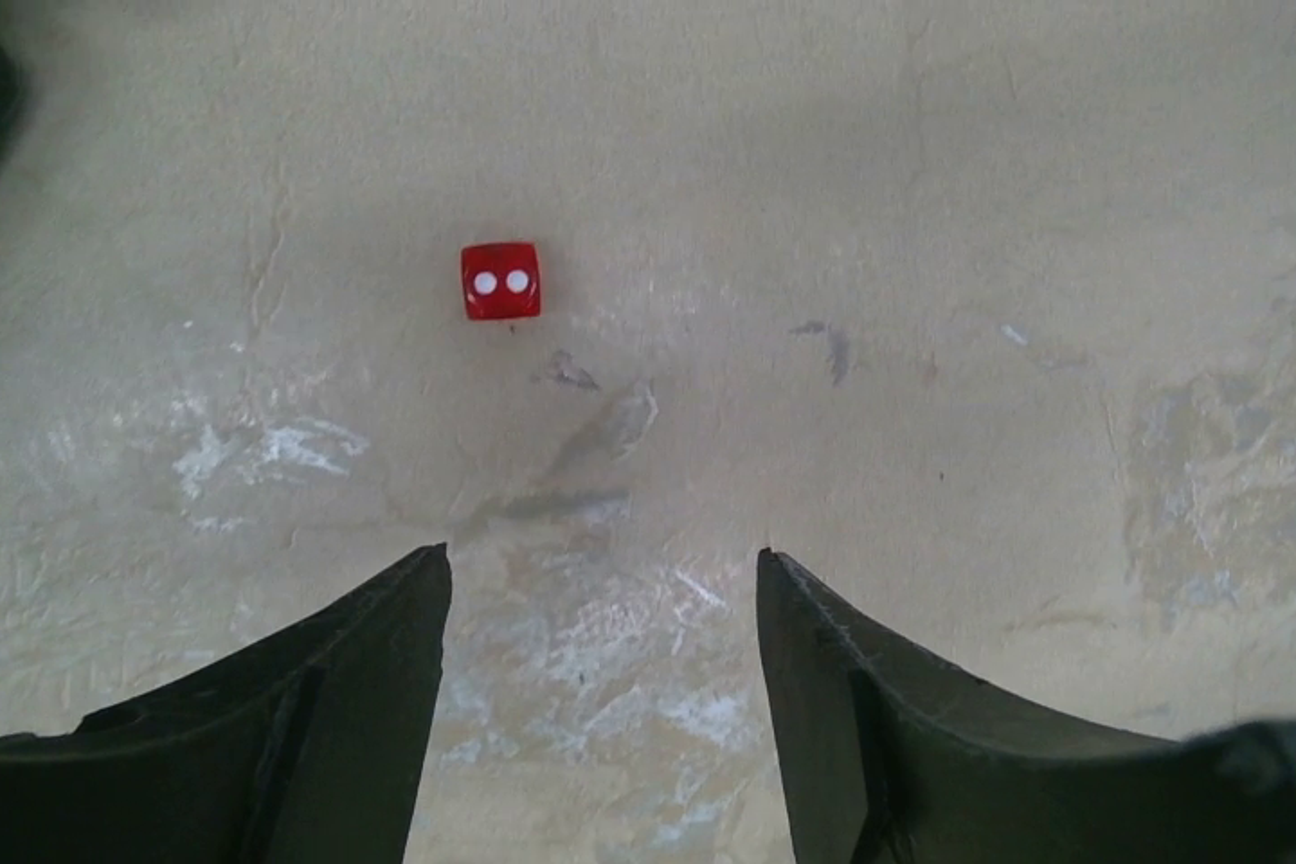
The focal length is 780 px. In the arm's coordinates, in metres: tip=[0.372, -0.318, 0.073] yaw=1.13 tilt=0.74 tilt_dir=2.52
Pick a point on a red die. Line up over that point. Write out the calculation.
Red die: at (501, 274)
Spot straight below the gripper: (576, 504)
Gap right in the picture ≈ -0.018 m
Gap up in the picture ≈ 0.058 m
Picture right, in the arm's axes = (cos(yaw), sin(yaw)) = (cos(1.13), sin(1.13)) = (0.427, 0.904)
Picture up, in the arm's axes = (-sin(yaw), cos(yaw)) = (-0.904, 0.427)
Move = gap right × picture right + gap up × picture up = -0.018 × (0.427, 0.904) + 0.058 × (-0.904, 0.427) = (-0.060, 0.008) m
Target = tip + move = (0.372, -0.318) + (-0.060, 0.008) = (0.312, -0.310) m
Distance to move = √((-0.060)² + 0.008²) = 0.061 m
Lined up to begin with (within 0.02 m)? 0.061 ≥ 0.02, so no
